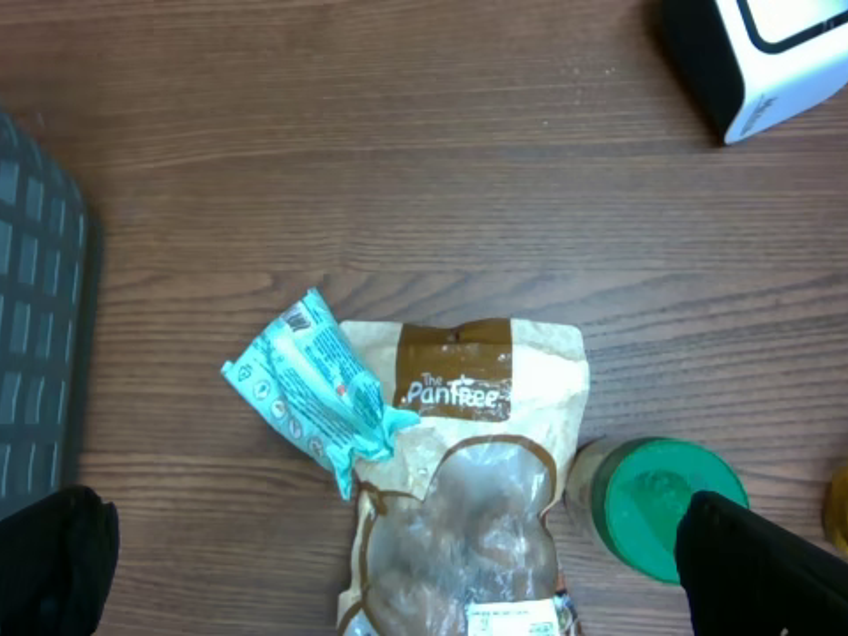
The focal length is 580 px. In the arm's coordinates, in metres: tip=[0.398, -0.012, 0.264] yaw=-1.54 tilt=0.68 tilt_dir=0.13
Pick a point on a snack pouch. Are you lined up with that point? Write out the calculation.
Snack pouch: at (456, 571)
Going straight down, the gripper lands at: (409, 468)
Offset right in the image ≈ 0.025 m
Offset up in the image ≈ -0.054 m
Image right, in the arm's axes = (cos(yaw), sin(yaw)) = (cos(-1.54), sin(-1.54)) = (0.031, -1.000)
Image up, in the arm's axes = (-sin(yaw), cos(yaw)) = (1.000, 0.031)
Move = offset right × image right + offset up × image up = 0.025 × (0.031, -1.000) + (-0.054) × (1.000, 0.031) = (-0.053, -0.027) m
Target = tip + move = (0.398, -0.012) + (-0.053, -0.027) = (0.345, -0.039) m
Distance to move = √((-0.053)² + (-0.027)²) = 0.059 m
Lined up (within 0.02 m)? 0.059 ≥ 0.02, so no
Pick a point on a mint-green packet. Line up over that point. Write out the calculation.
Mint-green packet: at (299, 377)
Going straight down, the gripper lands at: (409, 468)
Offset right in the image ≈ -0.063 m
Offset up in the image ≈ 0.051 m
Image right, in the arm's axes = (cos(yaw), sin(yaw)) = (cos(-1.54), sin(-1.54)) = (0.031, -1.000)
Image up, in the arm's axes = (-sin(yaw), cos(yaw)) = (1.000, 0.031)
Move = offset right × image right + offset up × image up = -0.063 × (0.031, -1.000) + 0.051 × (1.000, 0.031) = (0.049, 0.065) m
Target = tip + move = (0.398, -0.012) + (0.049, 0.065) = (0.447, 0.053) m
Distance to move = √(0.049² + 0.065²) = 0.081 m
Lined up already (within 0.02 m)? 0.081 ≥ 0.02, so no
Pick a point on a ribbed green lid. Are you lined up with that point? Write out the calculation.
Ribbed green lid: at (656, 469)
Going straight down, the gripper lands at: (409, 468)
Offset right in the image ≈ 0.116 m
Offset up in the image ≈ 0.002 m
Image right, in the arm's axes = (cos(yaw), sin(yaw)) = (cos(-1.54), sin(-1.54)) = (0.031, -1.000)
Image up, in the arm's axes = (-sin(yaw), cos(yaw)) = (1.000, 0.031)
Move = offset right × image right + offset up × image up = 0.116 × (0.031, -1.000) + 0.002 × (1.000, 0.031) = (0.006, -0.116) m
Target = tip + move = (0.398, -0.012) + (0.006, -0.116) = (0.404, -0.128) m
Distance to move = √(0.006² + (-0.116)²) = 0.116 m
Lined up (within 0.02 m)? 0.116 ≥ 0.02, so no
